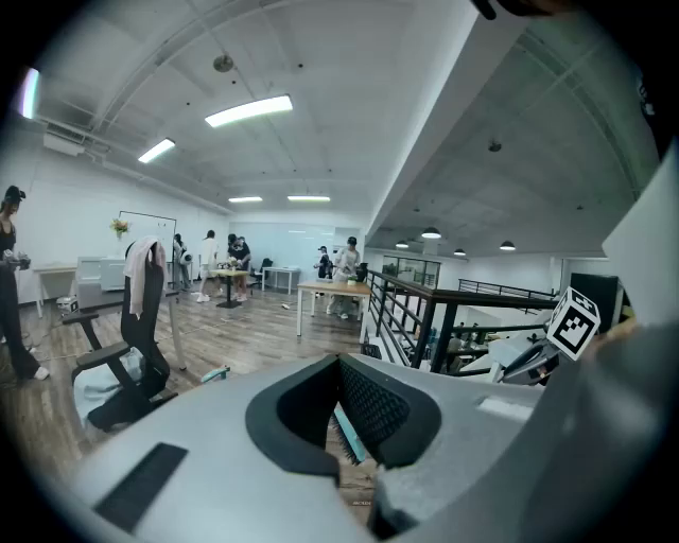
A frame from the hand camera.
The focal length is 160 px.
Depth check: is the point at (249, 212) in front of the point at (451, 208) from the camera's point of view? nope
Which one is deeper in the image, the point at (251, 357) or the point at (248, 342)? the point at (248, 342)
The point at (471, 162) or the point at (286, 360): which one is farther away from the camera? the point at (471, 162)
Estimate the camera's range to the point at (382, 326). about 7.3 ft
